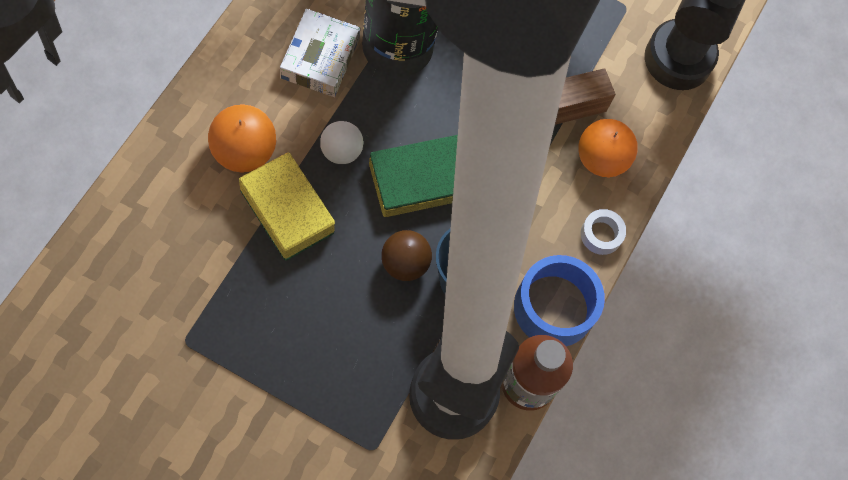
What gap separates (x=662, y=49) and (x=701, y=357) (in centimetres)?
103.5

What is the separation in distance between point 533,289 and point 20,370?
571mm

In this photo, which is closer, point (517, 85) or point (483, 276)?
point (517, 85)

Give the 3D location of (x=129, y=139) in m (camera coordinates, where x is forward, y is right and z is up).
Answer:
(1.333, -0.342, 0.117)

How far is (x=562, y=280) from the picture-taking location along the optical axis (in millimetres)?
1322

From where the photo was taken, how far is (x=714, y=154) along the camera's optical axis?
96.53 inches

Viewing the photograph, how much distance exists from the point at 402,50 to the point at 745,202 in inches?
51.23

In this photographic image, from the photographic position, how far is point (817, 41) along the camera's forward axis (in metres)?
2.577

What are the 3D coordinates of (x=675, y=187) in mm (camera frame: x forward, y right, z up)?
(2416, 530, 111)

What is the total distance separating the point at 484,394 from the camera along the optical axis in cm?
109.7

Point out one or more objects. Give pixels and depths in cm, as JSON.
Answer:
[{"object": "bottle", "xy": [537, 372], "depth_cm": 117.2}]

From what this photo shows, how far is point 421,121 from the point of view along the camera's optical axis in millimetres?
1374

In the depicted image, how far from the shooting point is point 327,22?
138.0 centimetres

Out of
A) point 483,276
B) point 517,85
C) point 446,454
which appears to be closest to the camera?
point 517,85

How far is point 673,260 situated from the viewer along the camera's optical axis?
235.6 cm

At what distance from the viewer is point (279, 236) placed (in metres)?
1.269

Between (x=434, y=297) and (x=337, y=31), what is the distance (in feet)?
1.133

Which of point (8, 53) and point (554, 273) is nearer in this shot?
point (8, 53)
